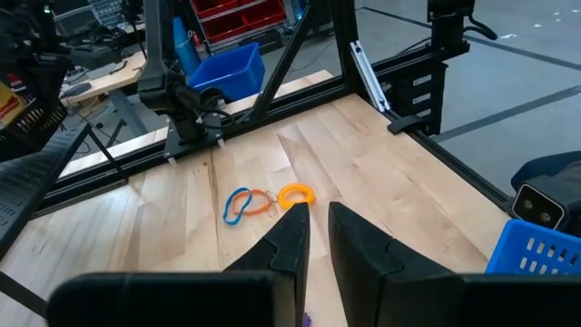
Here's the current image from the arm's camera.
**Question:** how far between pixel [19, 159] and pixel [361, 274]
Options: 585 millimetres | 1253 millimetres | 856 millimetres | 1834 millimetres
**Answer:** 585 millimetres

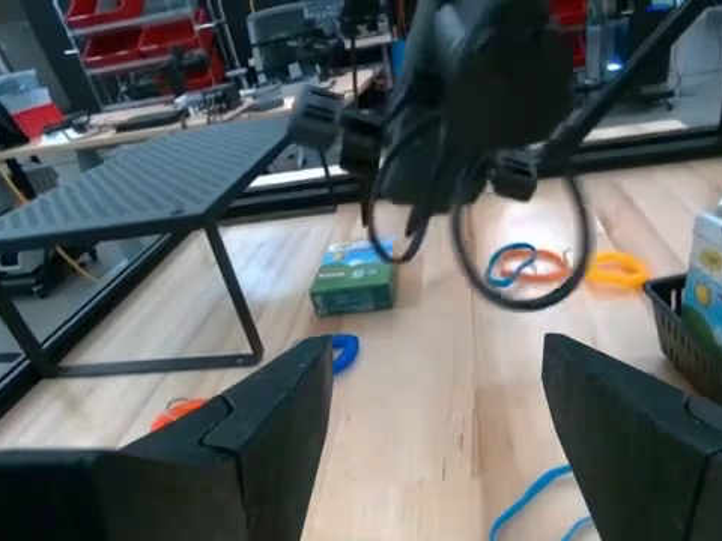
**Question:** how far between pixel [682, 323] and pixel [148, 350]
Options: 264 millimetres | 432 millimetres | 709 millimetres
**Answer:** 432 millimetres

